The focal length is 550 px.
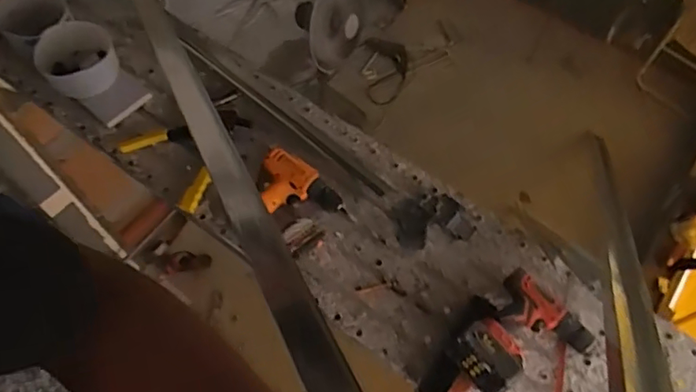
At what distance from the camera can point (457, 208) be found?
112.6 cm

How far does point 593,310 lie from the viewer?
3.447 feet

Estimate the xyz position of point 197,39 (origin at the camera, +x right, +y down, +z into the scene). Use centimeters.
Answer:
(-38.1, -39.5, 138.0)

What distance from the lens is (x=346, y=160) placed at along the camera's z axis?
119.9cm

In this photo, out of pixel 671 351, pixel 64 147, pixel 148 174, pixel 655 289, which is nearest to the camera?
pixel 671 351

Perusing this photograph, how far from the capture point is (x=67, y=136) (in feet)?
6.028

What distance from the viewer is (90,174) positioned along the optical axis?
1.981 meters

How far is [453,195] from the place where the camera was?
1128 millimetres

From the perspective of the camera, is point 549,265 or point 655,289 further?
point 655,289

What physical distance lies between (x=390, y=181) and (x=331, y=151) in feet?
0.495

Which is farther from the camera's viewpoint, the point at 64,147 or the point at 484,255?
the point at 64,147

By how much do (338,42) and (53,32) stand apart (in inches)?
55.69

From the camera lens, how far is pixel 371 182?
1172mm

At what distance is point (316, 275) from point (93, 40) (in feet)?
2.443

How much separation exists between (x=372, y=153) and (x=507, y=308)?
42.9 cm

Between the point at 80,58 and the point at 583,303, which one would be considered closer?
the point at 583,303

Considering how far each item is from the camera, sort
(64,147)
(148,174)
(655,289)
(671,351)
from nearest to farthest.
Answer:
(671,351) < (148,174) < (64,147) < (655,289)

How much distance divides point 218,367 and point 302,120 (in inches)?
36.91

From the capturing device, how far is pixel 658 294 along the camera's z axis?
254.2cm

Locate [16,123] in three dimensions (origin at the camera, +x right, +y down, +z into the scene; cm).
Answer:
(-105.2, -23.1, 173.4)

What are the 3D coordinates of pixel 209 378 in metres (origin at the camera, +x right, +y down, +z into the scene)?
(-0.088, 0.116, 0.346)

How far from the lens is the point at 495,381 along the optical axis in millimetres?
880

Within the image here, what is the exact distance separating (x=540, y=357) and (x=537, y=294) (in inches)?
4.58
